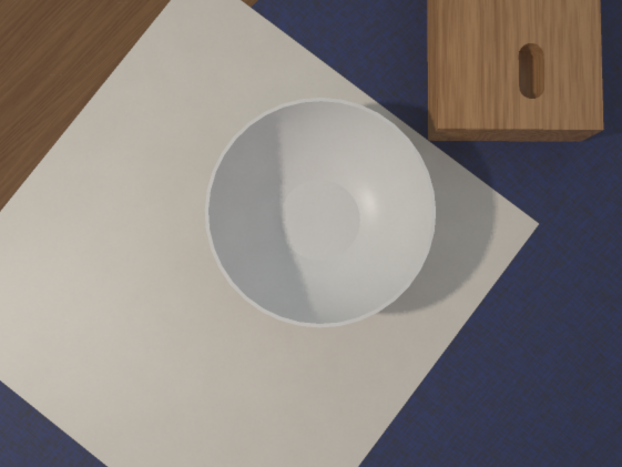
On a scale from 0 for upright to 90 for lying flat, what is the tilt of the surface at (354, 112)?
12°

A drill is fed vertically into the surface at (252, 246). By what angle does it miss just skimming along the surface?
43°

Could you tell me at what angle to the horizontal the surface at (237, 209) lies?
53°

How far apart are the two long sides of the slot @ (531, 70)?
2.3 cm

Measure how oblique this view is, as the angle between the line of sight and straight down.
4°

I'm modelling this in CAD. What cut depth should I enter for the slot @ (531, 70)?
1.9 cm

